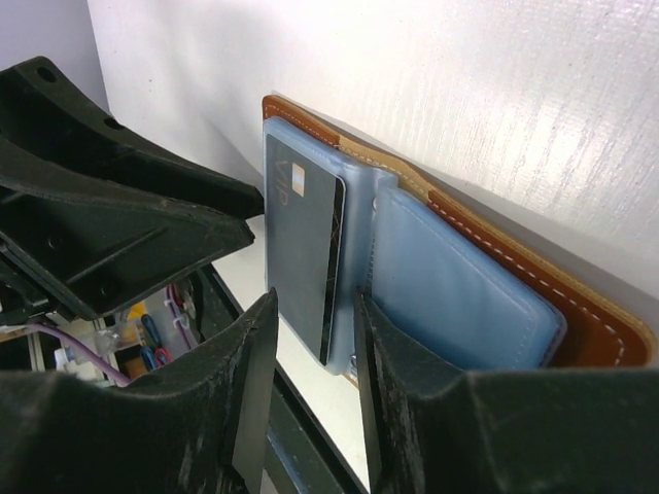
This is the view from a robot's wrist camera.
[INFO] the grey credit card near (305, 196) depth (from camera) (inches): 5.8
